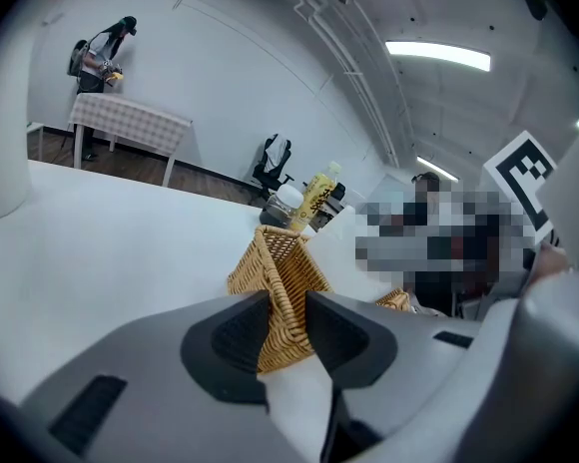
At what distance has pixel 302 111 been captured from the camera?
2177 millimetres

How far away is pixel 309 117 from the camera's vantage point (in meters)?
2.313

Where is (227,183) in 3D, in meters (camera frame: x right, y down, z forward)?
(-1.047, -0.804, 2.327)

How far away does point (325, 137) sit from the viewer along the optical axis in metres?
2.765

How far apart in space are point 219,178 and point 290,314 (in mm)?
2656

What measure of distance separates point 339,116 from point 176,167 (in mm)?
3199

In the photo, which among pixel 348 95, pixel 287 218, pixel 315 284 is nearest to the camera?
pixel 315 284

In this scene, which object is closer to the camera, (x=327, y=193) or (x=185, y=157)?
(x=327, y=193)

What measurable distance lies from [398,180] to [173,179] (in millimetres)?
5823

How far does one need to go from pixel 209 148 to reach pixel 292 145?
1488mm

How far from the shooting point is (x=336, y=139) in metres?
2.925

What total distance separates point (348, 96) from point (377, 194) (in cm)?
337.6

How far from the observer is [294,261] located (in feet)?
0.603

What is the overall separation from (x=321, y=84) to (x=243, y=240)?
3.175m

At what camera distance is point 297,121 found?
2271 millimetres

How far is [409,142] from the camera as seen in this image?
3.510 m

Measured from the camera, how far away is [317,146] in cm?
282.6

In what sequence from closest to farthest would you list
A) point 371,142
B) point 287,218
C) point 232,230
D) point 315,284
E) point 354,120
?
point 315,284 → point 232,230 → point 287,218 → point 354,120 → point 371,142

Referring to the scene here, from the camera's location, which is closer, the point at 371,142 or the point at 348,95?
the point at 348,95

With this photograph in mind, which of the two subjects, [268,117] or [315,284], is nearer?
[315,284]

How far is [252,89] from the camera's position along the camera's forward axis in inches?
62.66

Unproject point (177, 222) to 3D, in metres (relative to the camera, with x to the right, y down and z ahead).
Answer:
(-0.178, -0.013, 0.205)

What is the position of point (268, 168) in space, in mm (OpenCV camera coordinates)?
(-354, -1046, 2335)
